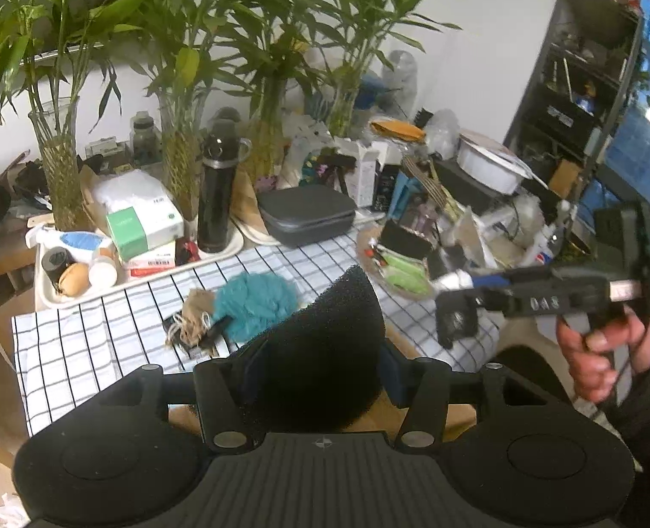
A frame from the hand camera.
Prompt: Is the small burlap pouch at (193, 313) at less than 20 cm from the camera? Reply YES or NO.
Response: NO.

Prompt: Does the teal bath pouf at (253, 304) or the surface at (546, 140) sit farther from the camera?
Response: The surface at (546, 140).

Prompt: Estimate how far from the lens the checked tablecloth at (112, 330) is.
Response: 41.5 cm.

Prompt: Tell me if the surface at (510, 110) is nearer to the camera than 70 cm. Reply YES or NO.
Response: NO.

Prompt: Give me the difference in range between the surface at (314, 207) and the surface at (122, 410), the first being farther.
Response: 62.0 cm.

Prompt: Estimate how far from the lens the surface at (482, 433) is.
Response: 5.7 cm.

Prompt: Guess how far the surface at (489, 169) is from the lens.
Response: 76.1 cm.

